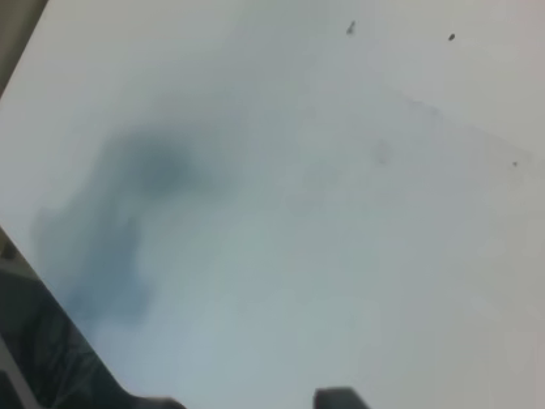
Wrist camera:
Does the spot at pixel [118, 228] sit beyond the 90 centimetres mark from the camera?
no

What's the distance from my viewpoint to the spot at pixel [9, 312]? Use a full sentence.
By my estimate, the spot at pixel [9, 312] is 194.1 centimetres from the camera.

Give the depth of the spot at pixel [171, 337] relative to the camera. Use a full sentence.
From the lens, the spot at pixel [171, 337] is about 46.7 centimetres away.

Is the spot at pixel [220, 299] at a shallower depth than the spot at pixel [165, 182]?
yes

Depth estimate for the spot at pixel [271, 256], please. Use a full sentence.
From where the picture was taken, the spot at pixel [271, 256] is about 43.3 centimetres away.

